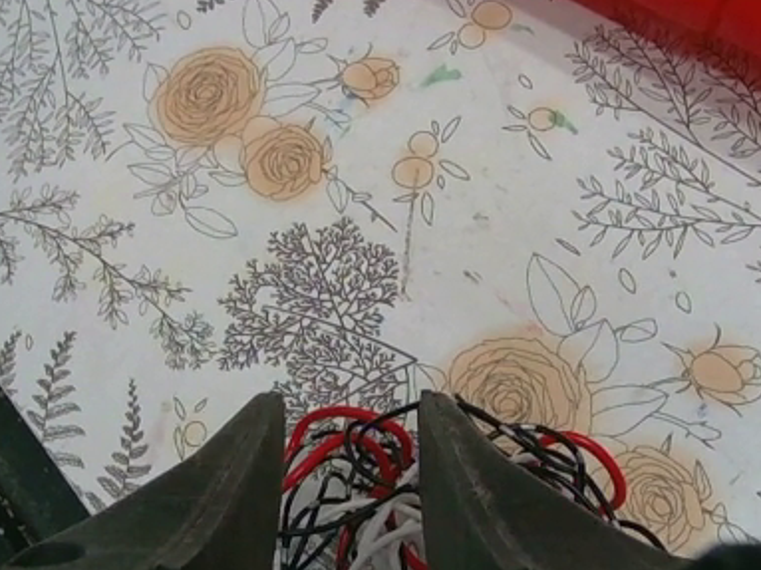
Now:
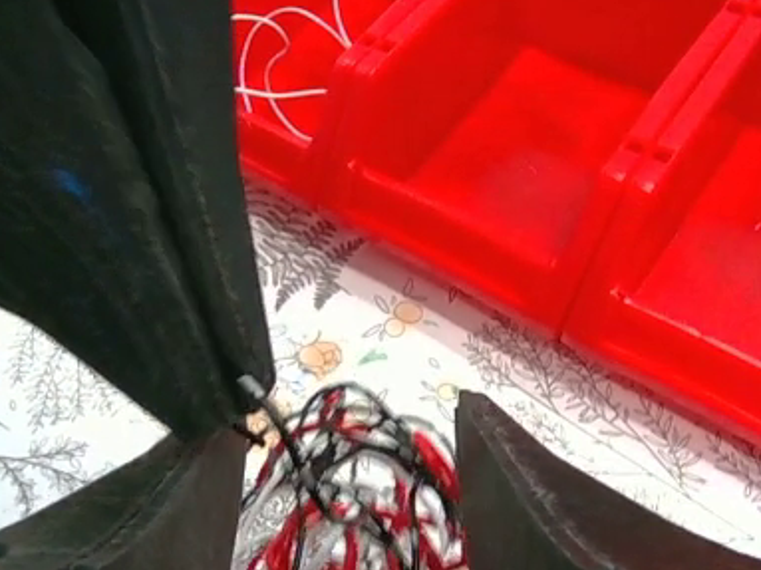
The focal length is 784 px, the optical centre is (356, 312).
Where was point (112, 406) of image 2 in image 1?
[107, 147]
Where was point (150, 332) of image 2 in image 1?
moved
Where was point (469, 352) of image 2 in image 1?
[576, 65]
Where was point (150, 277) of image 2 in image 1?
moved
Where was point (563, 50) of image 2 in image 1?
out of view
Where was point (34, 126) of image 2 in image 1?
moved
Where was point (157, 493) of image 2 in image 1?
on the gripper
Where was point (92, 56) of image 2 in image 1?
moved
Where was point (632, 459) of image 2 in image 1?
out of view
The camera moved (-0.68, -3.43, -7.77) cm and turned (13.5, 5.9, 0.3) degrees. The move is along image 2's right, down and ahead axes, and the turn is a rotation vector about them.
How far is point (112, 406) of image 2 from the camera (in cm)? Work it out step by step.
Same point in image 1: (107, 147)
Lens distortion: small
Without the rotation = (107, 147) rotated by (-13.5, -5.9, -0.3) degrees = (21, 333)
Parallax in x = 21 - 112 = -91 px
Pixels from centre = 21 - 356 = -335 px
Depth = (focal length * move right - pixels from centre * move ahead) / parallax = (784 * (-0.68) - (-335) * (-7.77)) / (-91) = (-533.12 - 2602.95) / (-91) = -3136.07 / (-91) = 34.5 cm
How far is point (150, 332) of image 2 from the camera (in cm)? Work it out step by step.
Same point in image 1: it moved, so can't triangulate
Estimated depth ≈ 9.1 cm
